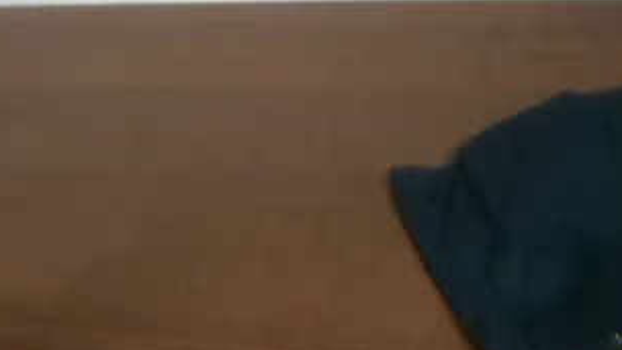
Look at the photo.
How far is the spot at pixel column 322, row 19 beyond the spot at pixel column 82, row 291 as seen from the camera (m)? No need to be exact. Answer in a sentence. Relative to the camera, the spot at pixel column 322, row 19 is deeper than the spot at pixel column 82, row 291 by 0.24m.
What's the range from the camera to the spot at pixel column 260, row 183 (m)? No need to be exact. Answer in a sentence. In camera coordinates, the spot at pixel column 260, row 183 has a depth of 0.43m.
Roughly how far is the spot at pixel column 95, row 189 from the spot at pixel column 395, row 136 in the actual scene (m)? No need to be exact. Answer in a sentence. The segment joining the spot at pixel column 95, row 189 and the spot at pixel column 395, row 136 has a length of 0.20m.
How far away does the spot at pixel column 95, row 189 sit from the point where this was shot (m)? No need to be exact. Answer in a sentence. The range from the camera to the spot at pixel column 95, row 189 is 0.43m.
